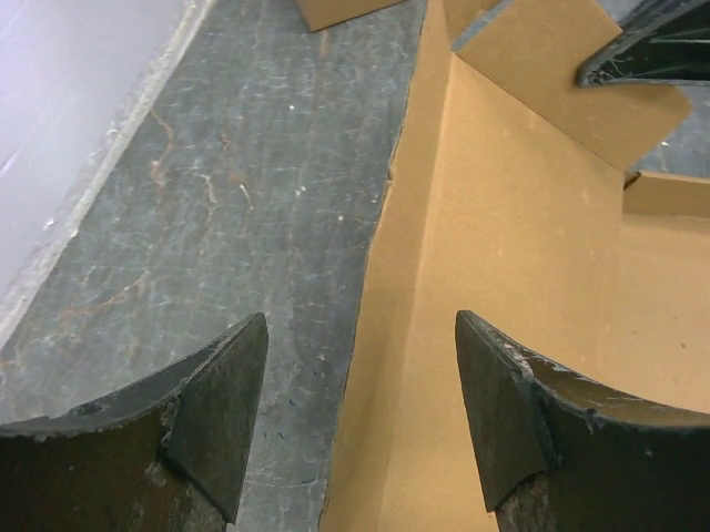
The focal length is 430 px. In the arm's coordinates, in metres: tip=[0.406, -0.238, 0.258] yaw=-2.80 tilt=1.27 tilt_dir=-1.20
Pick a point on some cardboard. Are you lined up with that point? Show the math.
Cardboard: at (506, 226)
Spot straight below the gripper: (356, 325)
Error right in the image ≈ 0.076 m
Error up in the image ≈ 0.072 m
Image right, in the arm's axes = (cos(yaw), sin(yaw)) = (cos(-2.80), sin(-2.80)) = (-0.942, -0.335)
Image up, in the arm's axes = (-sin(yaw), cos(yaw)) = (0.335, -0.942)
Move = error right · image right + error up · image up = 0.076 · (-0.942, -0.335) + 0.072 · (0.335, -0.942) = (-0.047, -0.093) m
New position = tip + move = (0.406, -0.238) + (-0.047, -0.093) = (0.359, -0.331) m
Distance to move = √((-0.047)² + (-0.093)²) = 0.104 m
Lined up (within 0.02 m)? 0.104 ≥ 0.02, so no
